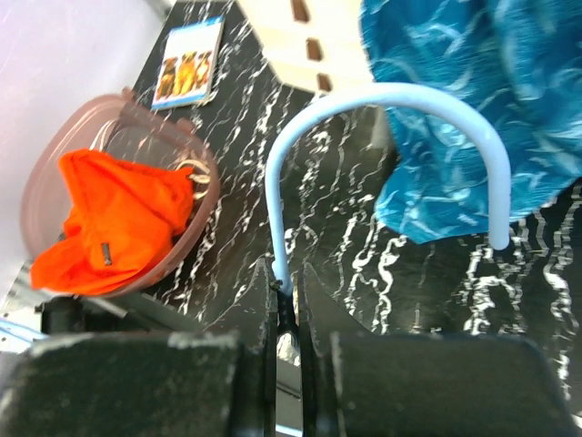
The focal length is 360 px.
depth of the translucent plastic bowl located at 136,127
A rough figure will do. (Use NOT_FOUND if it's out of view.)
Approximately 795mm
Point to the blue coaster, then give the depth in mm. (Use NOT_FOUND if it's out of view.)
NOT_FOUND
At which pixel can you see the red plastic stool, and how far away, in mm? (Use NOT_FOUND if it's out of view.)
NOT_FOUND
